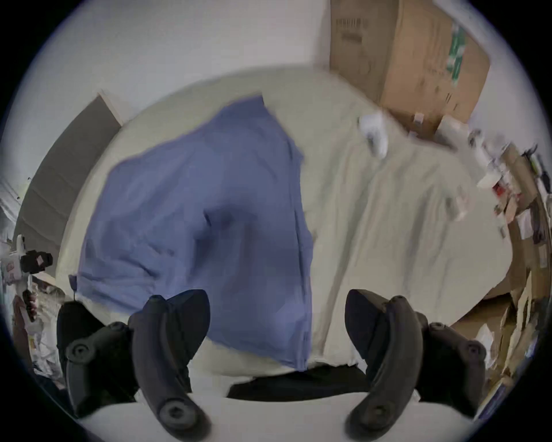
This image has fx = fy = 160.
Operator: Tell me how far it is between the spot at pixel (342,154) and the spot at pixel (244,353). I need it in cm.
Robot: Straight line: 37.8 cm.
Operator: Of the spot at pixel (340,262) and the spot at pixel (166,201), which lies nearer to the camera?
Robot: That's the spot at pixel (340,262).
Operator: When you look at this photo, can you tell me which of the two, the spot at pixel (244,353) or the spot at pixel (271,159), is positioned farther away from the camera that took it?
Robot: Probably the spot at pixel (271,159).
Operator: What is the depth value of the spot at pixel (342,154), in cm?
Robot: It's 29.2 cm away.
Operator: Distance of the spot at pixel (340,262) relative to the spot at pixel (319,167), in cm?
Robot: They're about 17.1 cm apart.
